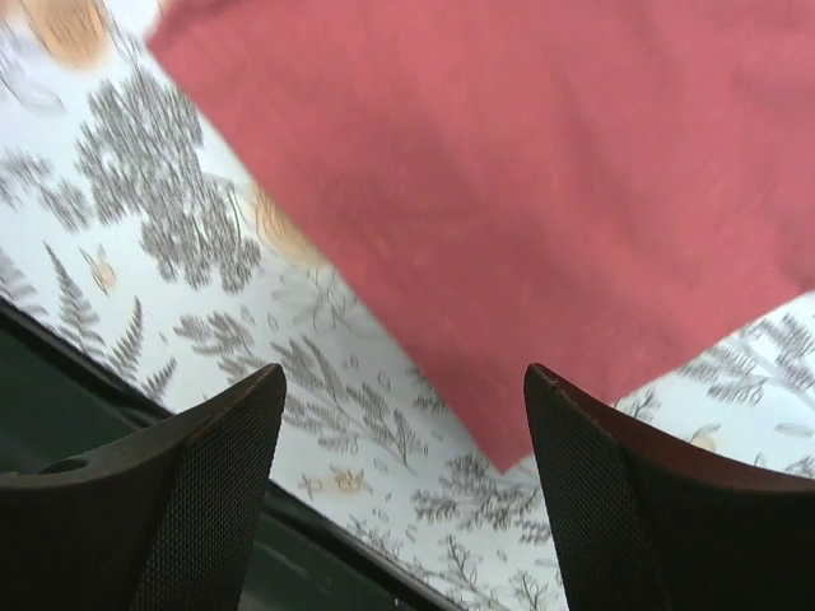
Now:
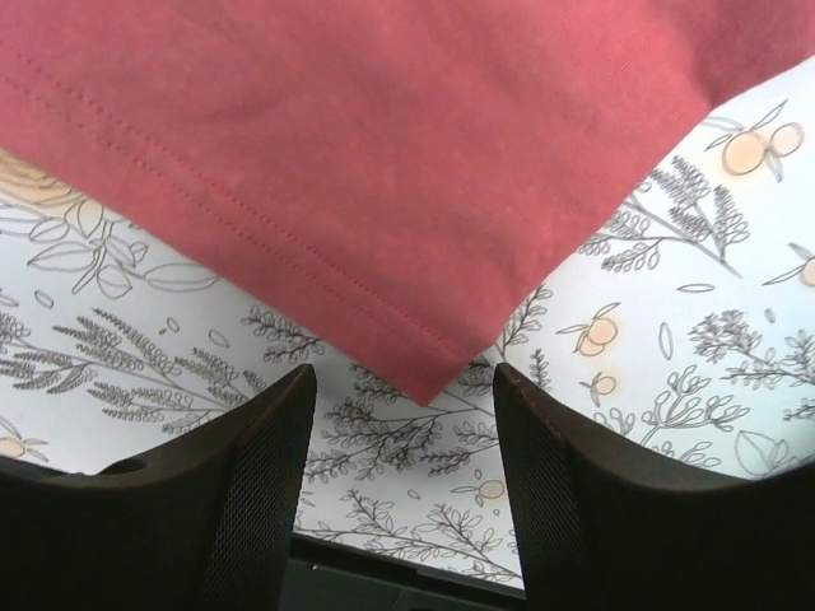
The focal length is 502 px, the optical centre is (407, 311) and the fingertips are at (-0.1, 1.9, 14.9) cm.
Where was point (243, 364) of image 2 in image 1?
[396, 405]
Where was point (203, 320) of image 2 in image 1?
[377, 362]
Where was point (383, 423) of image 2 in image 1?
[493, 481]
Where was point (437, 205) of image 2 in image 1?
[556, 317]
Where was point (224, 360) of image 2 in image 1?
[382, 398]
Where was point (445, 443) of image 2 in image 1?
[539, 514]
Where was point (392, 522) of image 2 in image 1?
[476, 576]
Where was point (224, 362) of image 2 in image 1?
[382, 399]
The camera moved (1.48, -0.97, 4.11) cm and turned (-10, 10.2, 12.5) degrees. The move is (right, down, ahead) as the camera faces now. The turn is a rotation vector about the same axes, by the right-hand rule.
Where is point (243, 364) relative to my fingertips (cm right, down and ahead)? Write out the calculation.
Match in image 1: (396, 405)
Lens distortion: small
Corrected for the turn = (396, 405) rotated by (10, -10.2, -12.5) degrees = (318, 328)
Parallax in x = 318 - 243 = 75 px
Pixels from centre = 318 - 407 = -89 px
Depth = (focal length × move right - pixels from centre × move ahead) / parallax = (502 × 1.48 - (-89) × 4.11) / 75 = (742.96 - (-365.79)) / 75 = 1108.75 / 75 = 14.8 cm
Right of the camera = (x - centre x) × depth / focal length = (243 - 407) × 14.8 / 502 = -4.8 cm
Down from the camera = (y - centre y) × depth / focal length = (364 - 311) × 14.8 / 502 = 1.6 cm
Offset = (right, down, depth) - fingertips = (-4.8, 1.6, 14.8) - (-0.1, 1.9, 14.9) = (-4.7, -0.3, -0.1) cm
Between the fingers? maybe
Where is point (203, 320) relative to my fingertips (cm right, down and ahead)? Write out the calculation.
Match in image 1: (377, 362)
Lens distortion: small
Corrected for the turn = (377, 362) rotated by (10, -10.2, -12.5) degrees = (289, 290)
Parallax in x = 289 - 203 = 86 px
Pixels from centre = 289 - 407 = -118 px
Depth = (focal length × move right - pixels from centre × move ahead) / parallax = (502 × 1.48 - (-118) × 4.11) / 86 = (742.96 - (-484.98)) / 86 = 1227.94 / 86 = 14.3 cm
Right of the camera = (x - centre x) × depth / focal length = (203 - 407) × 14.3 / 502 = -5.8 cm
Down from the camera = (y - centre y) × depth / focal length = (320 - 311) × 14.3 / 502 = 0.3 cm
Offset = (right, down, depth) - fingertips = (-5.8, 0.3, 14.3) - (-0.1, 1.9, 14.9) = (-5.7, -1.6, -0.6) cm
Between the fingers? no
